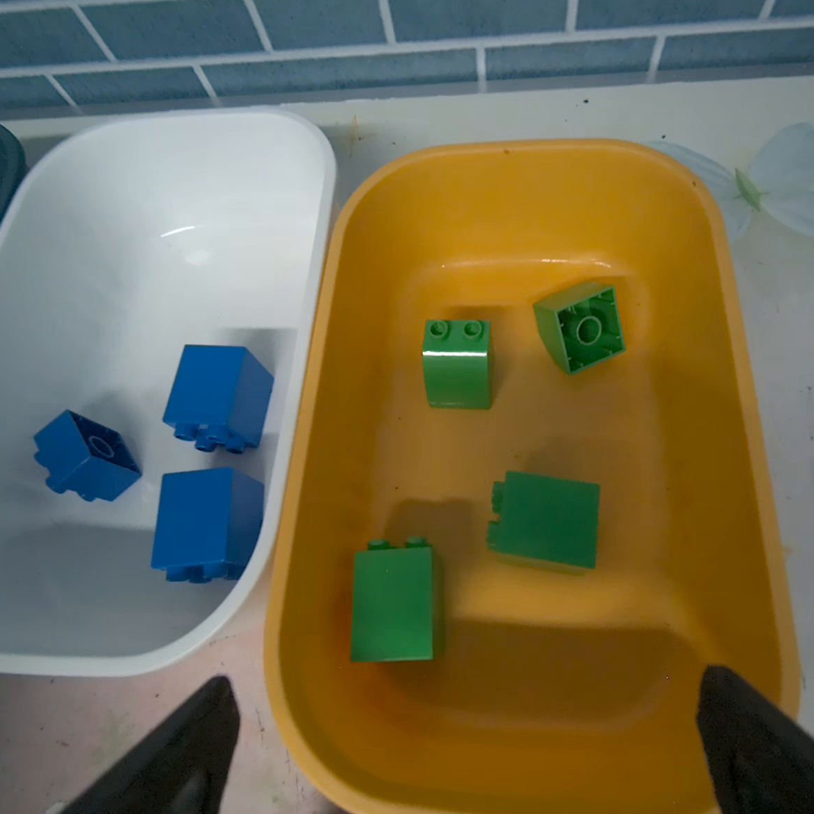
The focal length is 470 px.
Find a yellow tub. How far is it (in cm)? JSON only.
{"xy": [542, 725], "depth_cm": 19.2}
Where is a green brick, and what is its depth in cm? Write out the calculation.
Location: (546, 528)
Edge pixels: (493, 512), (597, 528)
Size in pixels = sqrt((597 - 493)^2 + (528 - 512)^2) = 105 px
Physical size: about 4.1 cm
Depth = focal length * physical size / size in pixels = 470 * 4.1 / 105 = 18.4 cm
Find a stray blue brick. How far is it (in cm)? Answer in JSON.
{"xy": [222, 380], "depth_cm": 22.3}
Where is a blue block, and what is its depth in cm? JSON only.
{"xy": [83, 453], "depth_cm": 21.8}
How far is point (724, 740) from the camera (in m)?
0.084
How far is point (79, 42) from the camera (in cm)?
34.8
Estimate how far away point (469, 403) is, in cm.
23.9
